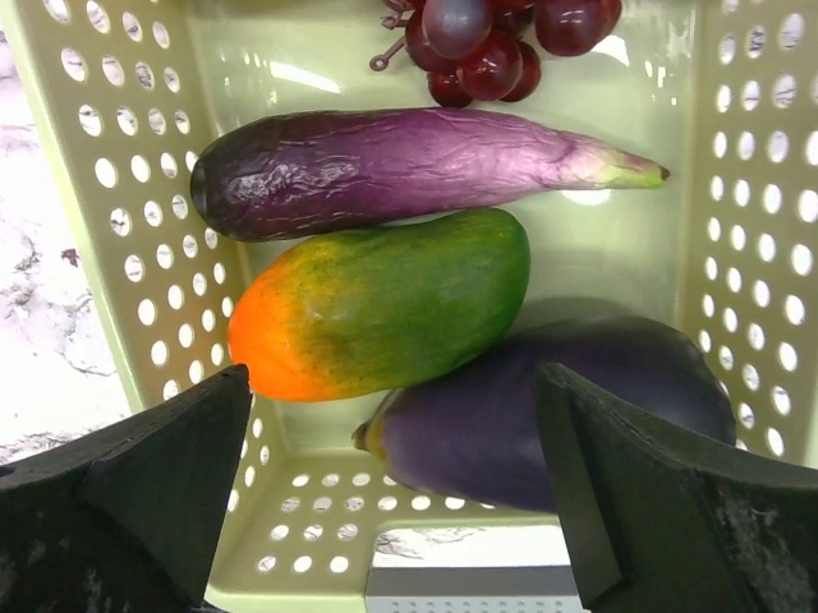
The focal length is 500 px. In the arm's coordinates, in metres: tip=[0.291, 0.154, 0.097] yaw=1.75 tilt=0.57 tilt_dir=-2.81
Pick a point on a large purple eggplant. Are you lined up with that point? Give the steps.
Large purple eggplant: pixel (297, 175)
Going straight down, the gripper lands at: (404, 341)
Gap right in the picture ~ -0.037 m
Gap up in the picture ~ 0.056 m
Picture right, in the arm's axes = (cos(yaw), sin(yaw)) = (cos(1.75), sin(1.75)) = (-0.178, 0.984)
Picture up, in the arm's axes = (-sin(yaw), cos(yaw)) = (-0.984, -0.178)
Move = gap right * picture right + gap up * picture up = -0.037 * (-0.178, 0.984) + 0.056 * (-0.984, -0.178) = (-0.049, -0.046) m
Goal = tip + move = (0.291, 0.154) + (-0.049, -0.046) = (0.242, 0.108) m
Length of the move = sqrt((-0.049)**2 + (-0.046)**2) = 0.067 m
Lined up (within 0.02 m)? 0.067 >= 0.02, so no
